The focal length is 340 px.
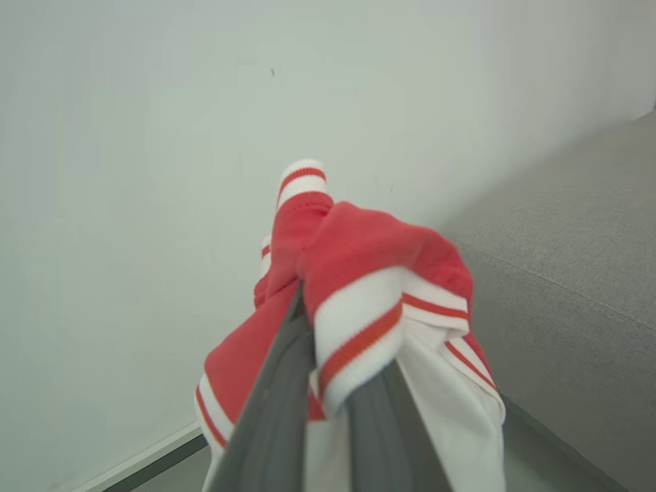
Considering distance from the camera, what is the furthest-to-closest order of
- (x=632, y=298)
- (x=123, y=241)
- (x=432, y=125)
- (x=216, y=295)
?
(x=432, y=125)
(x=216, y=295)
(x=123, y=241)
(x=632, y=298)

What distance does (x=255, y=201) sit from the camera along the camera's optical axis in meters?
0.520

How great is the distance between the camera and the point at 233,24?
0.421m

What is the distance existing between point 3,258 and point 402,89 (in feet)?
2.045

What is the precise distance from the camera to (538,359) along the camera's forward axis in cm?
43.2

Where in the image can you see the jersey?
[365, 274]

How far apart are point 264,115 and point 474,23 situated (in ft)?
1.424

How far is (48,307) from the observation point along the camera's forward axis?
1.381 feet

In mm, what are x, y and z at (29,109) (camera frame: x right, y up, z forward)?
(-323, 148, 350)

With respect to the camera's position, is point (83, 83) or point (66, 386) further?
point (66, 386)

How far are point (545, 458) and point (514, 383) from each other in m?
0.175

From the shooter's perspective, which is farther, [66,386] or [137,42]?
[66,386]

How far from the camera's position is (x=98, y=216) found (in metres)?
0.419

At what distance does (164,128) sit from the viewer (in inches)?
16.68

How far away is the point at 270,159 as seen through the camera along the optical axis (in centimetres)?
50.9

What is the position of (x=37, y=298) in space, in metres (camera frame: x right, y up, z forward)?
(-0.374, -0.068, 0.412)

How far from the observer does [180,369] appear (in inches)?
21.76

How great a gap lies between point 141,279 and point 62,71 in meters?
0.267
